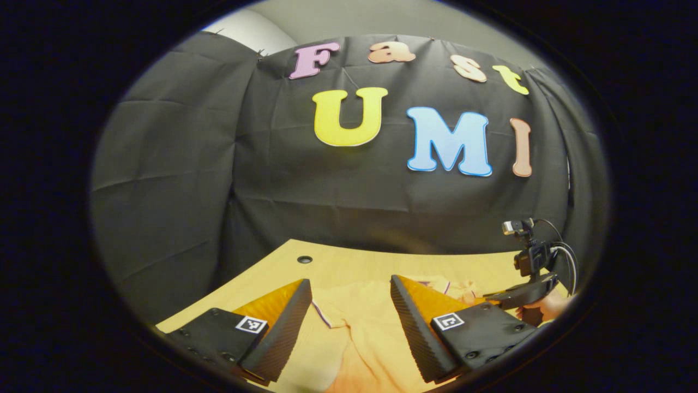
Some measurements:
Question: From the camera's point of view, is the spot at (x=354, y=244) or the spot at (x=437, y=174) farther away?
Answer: My answer is the spot at (x=354, y=244).

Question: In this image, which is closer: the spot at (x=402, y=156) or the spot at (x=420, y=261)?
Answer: The spot at (x=420, y=261), I think.

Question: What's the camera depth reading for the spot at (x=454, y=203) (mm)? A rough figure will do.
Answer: That's 656 mm.

